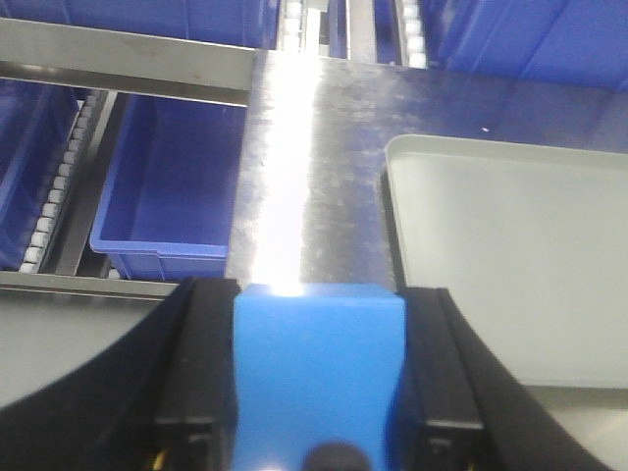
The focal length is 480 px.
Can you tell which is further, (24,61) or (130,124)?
(130,124)

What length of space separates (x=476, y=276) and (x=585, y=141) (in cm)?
25.9

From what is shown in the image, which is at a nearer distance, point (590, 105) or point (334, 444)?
point (334, 444)

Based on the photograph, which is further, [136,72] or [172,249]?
[172,249]

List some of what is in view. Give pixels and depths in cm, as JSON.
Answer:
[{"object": "grey tray", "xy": [510, 255], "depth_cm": 40.5}, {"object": "bare bench", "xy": [304, 177], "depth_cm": 43.5}]

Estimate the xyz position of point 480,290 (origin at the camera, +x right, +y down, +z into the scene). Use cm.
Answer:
(13.8, 5.9, 37.9)

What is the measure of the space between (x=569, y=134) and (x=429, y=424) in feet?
1.807

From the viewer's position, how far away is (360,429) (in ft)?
0.307

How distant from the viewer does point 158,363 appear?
0.082 meters

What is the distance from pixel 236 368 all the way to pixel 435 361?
37 mm

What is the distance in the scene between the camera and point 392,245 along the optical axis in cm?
39.4

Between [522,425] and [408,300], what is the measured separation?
3.7 centimetres

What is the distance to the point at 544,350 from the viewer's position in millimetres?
356

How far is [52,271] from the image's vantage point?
101.0 centimetres

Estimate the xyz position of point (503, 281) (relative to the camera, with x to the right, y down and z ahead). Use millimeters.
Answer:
(159, 53, 388)

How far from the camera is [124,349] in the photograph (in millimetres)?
85

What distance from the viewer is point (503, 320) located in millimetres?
366

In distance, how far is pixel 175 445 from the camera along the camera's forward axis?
7.5cm
